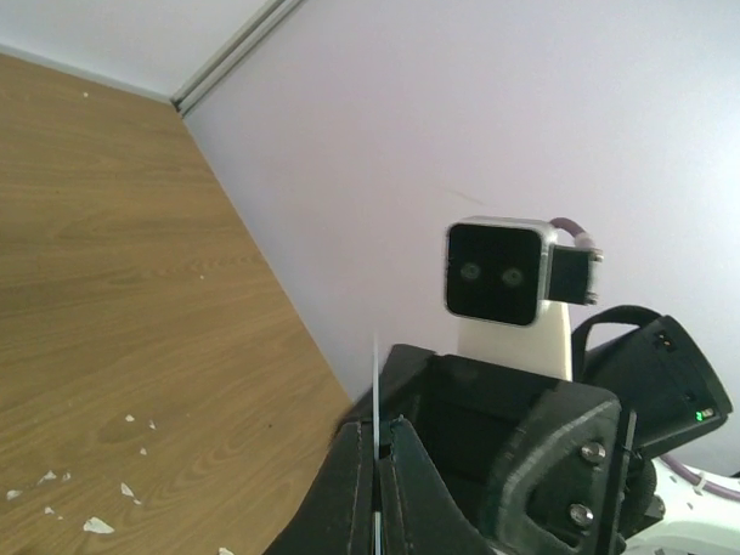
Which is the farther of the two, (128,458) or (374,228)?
(374,228)

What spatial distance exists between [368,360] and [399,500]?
27.94 inches

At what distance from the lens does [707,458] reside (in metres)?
0.598

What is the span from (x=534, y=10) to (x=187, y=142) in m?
0.538

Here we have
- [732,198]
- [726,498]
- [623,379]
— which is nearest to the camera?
[623,379]

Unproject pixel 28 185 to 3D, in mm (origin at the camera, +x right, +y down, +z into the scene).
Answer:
(-333, -90, 464)

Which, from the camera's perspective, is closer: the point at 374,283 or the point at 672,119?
the point at 672,119

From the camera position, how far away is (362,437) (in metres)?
0.083

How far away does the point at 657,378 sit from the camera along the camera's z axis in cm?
23.3

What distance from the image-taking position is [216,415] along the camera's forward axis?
19.79 inches

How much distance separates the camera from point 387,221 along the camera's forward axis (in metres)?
0.730

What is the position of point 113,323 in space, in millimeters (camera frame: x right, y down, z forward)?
(-247, 45, 459)

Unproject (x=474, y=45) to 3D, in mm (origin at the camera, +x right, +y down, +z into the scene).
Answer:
(145, -322, 659)

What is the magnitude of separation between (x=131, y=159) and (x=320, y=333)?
1.219 feet

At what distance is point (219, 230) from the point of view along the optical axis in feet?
2.277

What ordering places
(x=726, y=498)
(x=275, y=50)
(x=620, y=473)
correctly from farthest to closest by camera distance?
(x=275, y=50) → (x=726, y=498) → (x=620, y=473)

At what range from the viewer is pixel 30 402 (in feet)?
1.183

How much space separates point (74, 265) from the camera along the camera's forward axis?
0.459m

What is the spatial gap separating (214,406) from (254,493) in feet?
0.326

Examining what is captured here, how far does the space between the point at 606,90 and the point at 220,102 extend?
0.595m

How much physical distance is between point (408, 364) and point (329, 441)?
1.634 feet

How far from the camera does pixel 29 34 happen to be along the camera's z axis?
21.94 inches

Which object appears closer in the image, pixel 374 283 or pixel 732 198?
pixel 732 198
